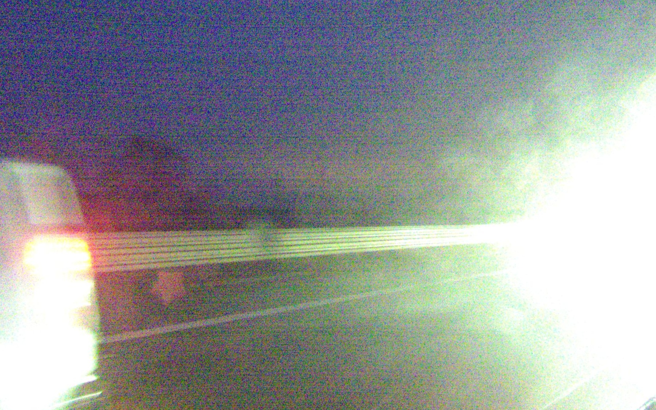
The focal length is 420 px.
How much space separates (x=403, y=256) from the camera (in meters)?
13.7

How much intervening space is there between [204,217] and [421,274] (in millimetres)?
37701

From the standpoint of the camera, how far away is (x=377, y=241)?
1322 centimetres

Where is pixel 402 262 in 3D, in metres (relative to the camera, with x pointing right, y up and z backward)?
(2.30, -1.73, -13.25)

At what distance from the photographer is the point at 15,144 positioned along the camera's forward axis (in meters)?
2.15

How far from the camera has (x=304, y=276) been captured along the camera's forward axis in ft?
34.6

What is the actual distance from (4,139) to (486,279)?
9553 mm

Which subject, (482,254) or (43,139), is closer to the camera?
(43,139)

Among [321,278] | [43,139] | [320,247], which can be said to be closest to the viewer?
[43,139]

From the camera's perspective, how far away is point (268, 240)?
10324 mm

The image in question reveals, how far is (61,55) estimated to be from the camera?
216 centimetres

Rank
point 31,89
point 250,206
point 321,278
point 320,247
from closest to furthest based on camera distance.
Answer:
1. point 31,89
2. point 321,278
3. point 320,247
4. point 250,206

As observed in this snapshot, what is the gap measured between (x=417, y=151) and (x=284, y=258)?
8517 millimetres

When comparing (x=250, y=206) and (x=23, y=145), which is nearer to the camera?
(x=23, y=145)

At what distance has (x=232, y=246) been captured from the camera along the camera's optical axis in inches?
382

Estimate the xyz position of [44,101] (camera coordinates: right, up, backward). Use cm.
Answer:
(-152, 53, -218)

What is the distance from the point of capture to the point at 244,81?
6.54 feet

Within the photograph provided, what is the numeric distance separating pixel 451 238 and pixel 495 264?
139 inches

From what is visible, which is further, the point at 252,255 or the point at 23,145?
the point at 252,255

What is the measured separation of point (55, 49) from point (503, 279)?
966 centimetres

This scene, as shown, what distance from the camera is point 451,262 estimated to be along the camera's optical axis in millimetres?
13273

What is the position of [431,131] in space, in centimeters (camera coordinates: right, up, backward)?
(65, 44, -273)

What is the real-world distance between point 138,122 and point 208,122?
1.66 feet
